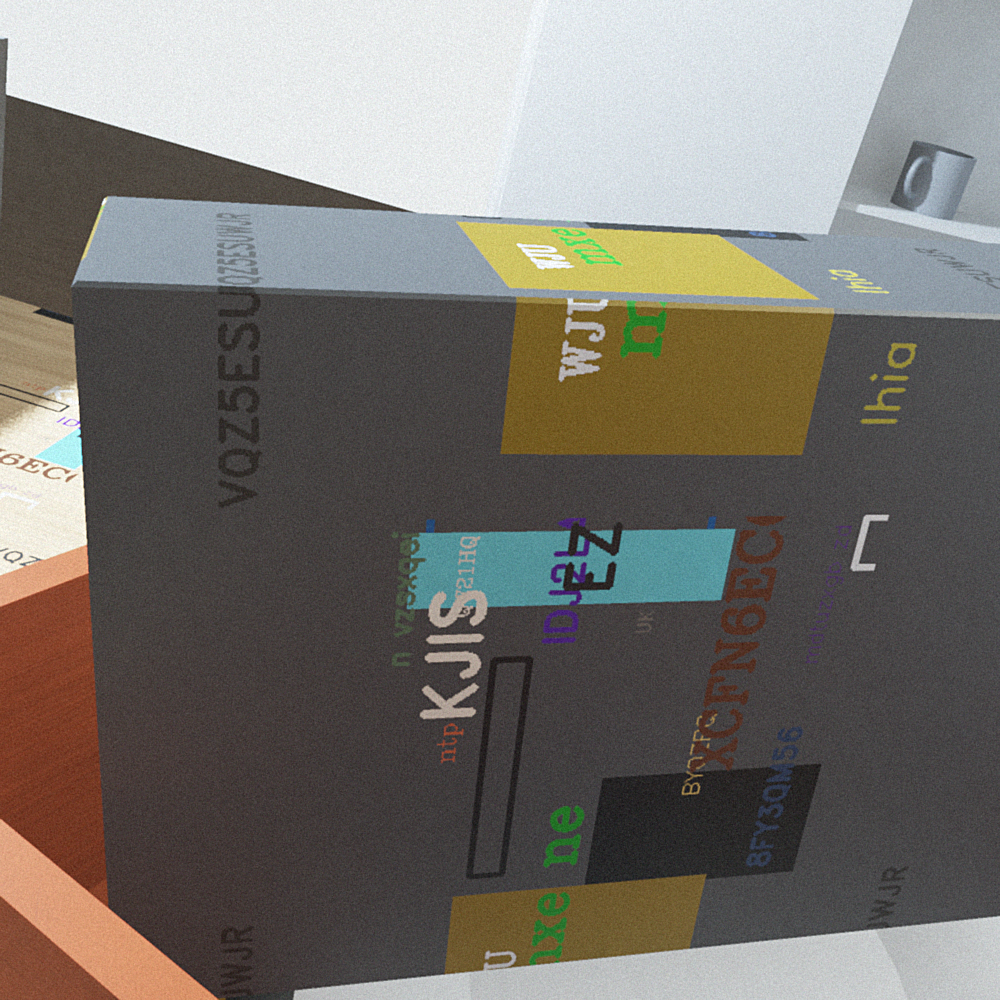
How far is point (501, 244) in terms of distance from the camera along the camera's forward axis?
0.23 meters

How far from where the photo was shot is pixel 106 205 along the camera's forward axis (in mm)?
222

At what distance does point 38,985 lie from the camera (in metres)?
0.20

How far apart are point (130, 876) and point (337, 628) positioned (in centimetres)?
6.7

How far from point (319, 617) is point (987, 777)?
0.16m

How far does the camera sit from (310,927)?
24.2 cm

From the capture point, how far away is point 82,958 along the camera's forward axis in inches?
7.56

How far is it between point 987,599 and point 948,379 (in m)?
0.05

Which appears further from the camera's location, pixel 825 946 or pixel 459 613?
pixel 825 946

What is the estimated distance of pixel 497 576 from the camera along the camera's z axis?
0.21 m

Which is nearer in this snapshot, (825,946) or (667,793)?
(667,793)

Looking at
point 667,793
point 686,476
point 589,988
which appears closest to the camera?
point 686,476

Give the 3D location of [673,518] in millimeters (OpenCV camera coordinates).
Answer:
(32, 3, 217)

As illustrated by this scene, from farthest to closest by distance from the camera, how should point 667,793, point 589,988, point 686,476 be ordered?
point 589,988 → point 667,793 → point 686,476

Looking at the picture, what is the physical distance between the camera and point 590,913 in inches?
10.17

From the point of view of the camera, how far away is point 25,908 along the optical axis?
0.20m

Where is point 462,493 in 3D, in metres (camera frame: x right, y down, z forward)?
(-0.007, -0.001, 0.205)

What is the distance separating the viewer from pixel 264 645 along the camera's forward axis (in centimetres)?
21.0

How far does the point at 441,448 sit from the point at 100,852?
0.702ft

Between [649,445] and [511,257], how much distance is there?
0.143 ft

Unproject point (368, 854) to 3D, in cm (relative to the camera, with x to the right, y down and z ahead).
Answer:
(-2.7, 7.2, 23.7)

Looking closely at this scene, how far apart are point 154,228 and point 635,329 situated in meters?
0.09
